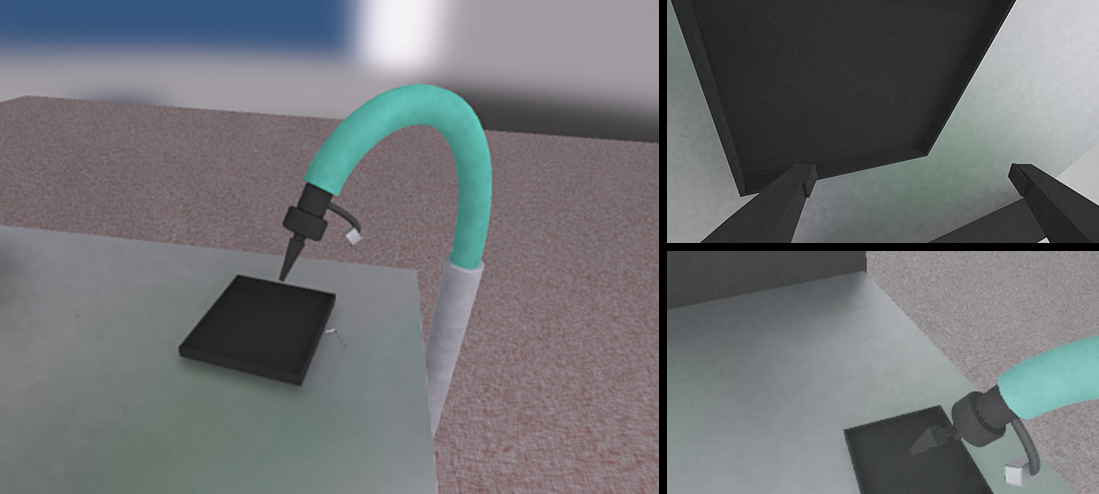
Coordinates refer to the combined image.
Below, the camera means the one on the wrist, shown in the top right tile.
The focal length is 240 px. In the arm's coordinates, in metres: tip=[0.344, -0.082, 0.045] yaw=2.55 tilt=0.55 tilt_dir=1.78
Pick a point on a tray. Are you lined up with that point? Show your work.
Tray: at (834, 71)
Where the gripper would land: (848, 55)
Offset right in the picture ~ -0.013 m
Offset up in the picture ~ -0.011 m
Picture right, in the arm's axes = (cos(yaw), sin(yaw)) = (cos(2.55), sin(2.55)) = (-0.830, 0.558)
Picture up, in the arm's axes = (-sin(yaw), cos(yaw)) = (-0.558, -0.830)
Move = offset right * picture right + offset up * picture up = -0.013 * (-0.830, 0.558) + (-0.011) * (-0.558, -0.830) = (0.017, 0.002) m
Target = tip + move = (0.344, -0.082) + (0.017, 0.002) = (0.361, -0.080) m
Length of the move = sqrt(0.017**2 + 0.002**2) = 0.017 m
Lined up (within 0.02 m)? 0.017 < 0.02, so yes
